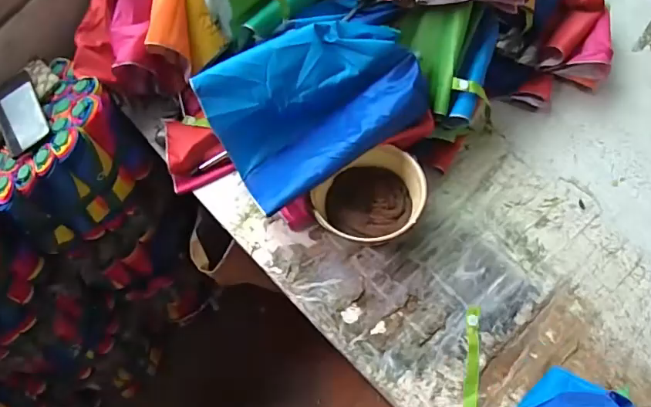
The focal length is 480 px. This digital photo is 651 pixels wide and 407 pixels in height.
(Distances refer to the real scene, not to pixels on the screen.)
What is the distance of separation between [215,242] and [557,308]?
0.589m

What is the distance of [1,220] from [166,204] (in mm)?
340

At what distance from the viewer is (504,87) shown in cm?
73.4

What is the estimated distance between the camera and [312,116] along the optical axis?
632mm

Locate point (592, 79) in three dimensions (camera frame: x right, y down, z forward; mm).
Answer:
(461, -238, 723)

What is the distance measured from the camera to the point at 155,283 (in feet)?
3.473

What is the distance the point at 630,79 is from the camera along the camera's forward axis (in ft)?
2.456

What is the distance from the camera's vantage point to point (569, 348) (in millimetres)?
537

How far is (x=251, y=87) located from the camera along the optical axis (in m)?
0.598

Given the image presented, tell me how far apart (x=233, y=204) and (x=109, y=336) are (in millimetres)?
554

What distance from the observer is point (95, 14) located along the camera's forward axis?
2.206 feet

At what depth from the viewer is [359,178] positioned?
0.635 m

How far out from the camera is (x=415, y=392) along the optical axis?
0.535m

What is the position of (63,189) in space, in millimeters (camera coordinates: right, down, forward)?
(-414, -38, 671)

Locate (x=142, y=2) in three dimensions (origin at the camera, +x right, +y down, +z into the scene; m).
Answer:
(-0.284, -0.323, 0.654)
